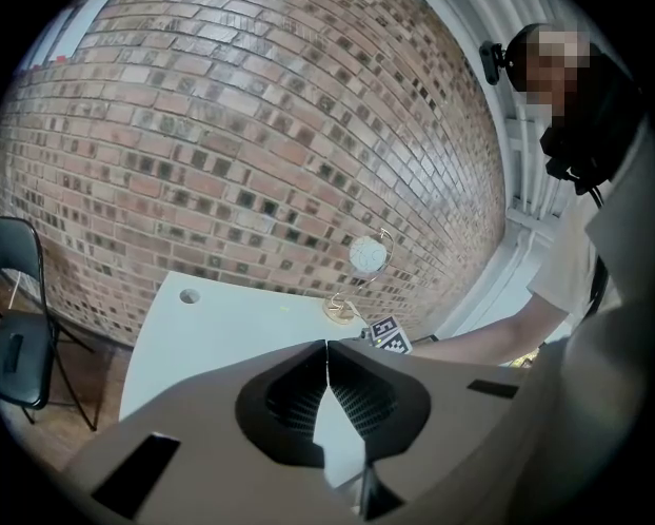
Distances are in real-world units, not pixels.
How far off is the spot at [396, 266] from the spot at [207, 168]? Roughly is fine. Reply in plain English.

Roughly 97 cm.

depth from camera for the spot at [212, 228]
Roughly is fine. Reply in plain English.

The spot at [212, 228] sits about 43 cm away.

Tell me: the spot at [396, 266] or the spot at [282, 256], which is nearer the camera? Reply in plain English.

Looks like the spot at [282, 256].

